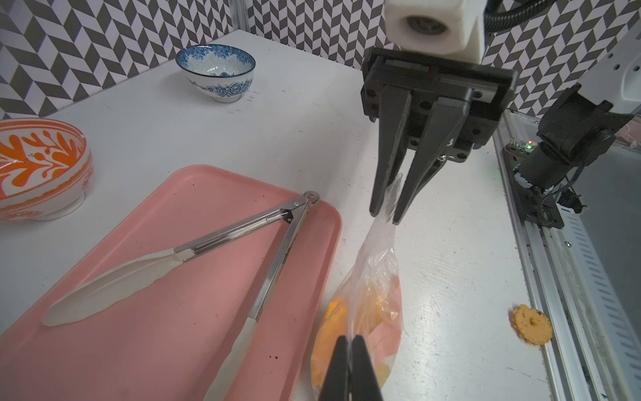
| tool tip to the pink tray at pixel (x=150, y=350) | 0.21 m. |
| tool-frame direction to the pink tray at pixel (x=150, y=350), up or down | Down. |
